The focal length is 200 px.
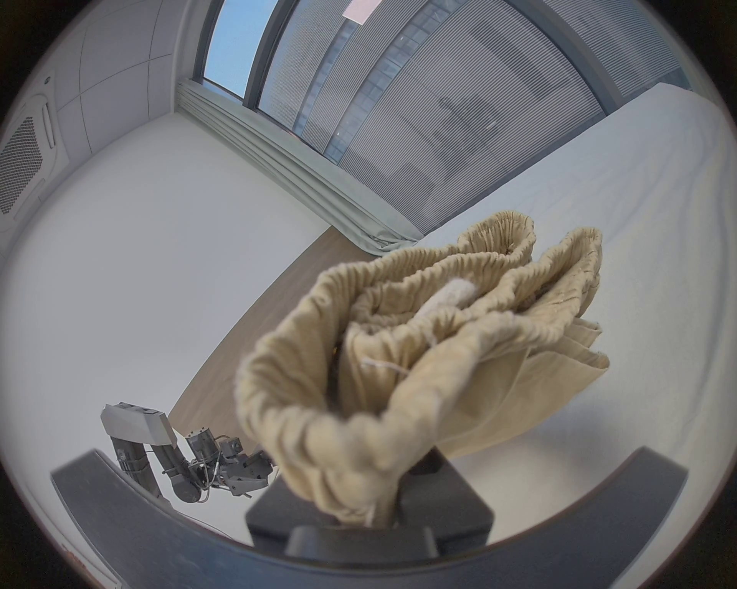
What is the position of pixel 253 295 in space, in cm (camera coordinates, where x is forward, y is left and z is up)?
(93.0, 58.2, 0.1)

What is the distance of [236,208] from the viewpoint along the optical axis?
1.041 m

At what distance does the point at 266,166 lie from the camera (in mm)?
1100

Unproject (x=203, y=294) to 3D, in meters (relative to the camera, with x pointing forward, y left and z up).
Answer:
(0.809, 0.808, 0.003)

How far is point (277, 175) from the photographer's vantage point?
112.4cm

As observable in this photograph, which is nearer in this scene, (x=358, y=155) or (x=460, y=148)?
(x=460, y=148)

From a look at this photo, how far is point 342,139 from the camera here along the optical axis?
101.2 cm

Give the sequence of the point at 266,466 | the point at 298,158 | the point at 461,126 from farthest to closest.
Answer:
the point at 298,158
the point at 461,126
the point at 266,466

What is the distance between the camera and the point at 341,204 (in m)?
1.137

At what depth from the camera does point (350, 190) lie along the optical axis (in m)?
1.080

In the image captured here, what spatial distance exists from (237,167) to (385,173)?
3.528 feet

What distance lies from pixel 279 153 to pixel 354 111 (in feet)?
1.719

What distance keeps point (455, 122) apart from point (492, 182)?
1.174ft

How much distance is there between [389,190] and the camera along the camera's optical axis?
1.141 meters

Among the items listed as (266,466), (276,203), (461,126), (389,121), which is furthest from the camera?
(276,203)

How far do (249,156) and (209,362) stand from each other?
4.365 feet

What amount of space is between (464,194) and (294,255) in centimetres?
103.0

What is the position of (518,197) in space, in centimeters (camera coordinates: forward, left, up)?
(54.9, -52.9, 34.1)

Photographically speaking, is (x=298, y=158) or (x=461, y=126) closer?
(x=461, y=126)

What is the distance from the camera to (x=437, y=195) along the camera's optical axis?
104.6 centimetres

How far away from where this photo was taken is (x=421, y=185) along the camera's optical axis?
104.4 cm

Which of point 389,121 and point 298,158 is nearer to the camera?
point 389,121

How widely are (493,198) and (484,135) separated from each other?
0.356m
